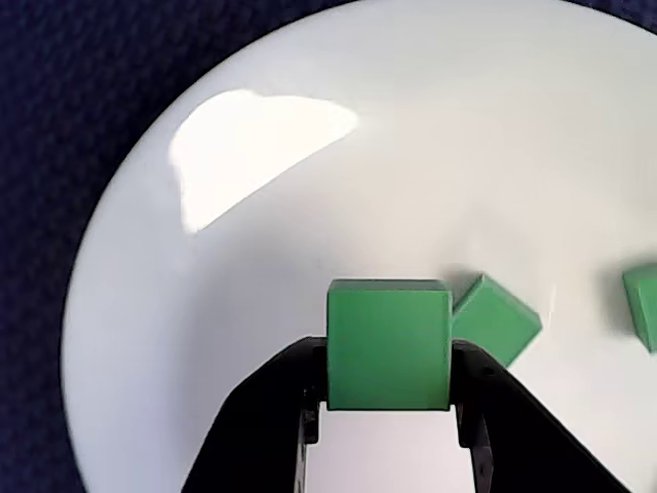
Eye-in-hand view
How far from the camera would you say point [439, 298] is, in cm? 10.4
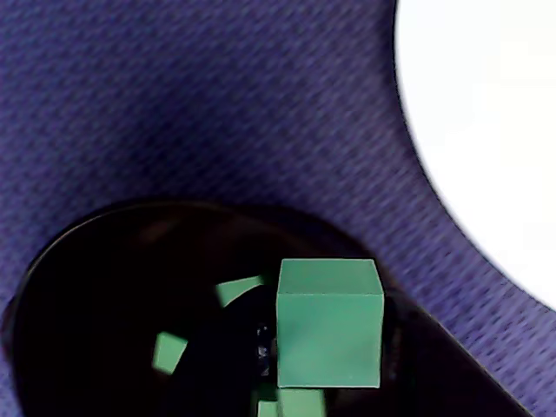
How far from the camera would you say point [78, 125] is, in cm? 21.5
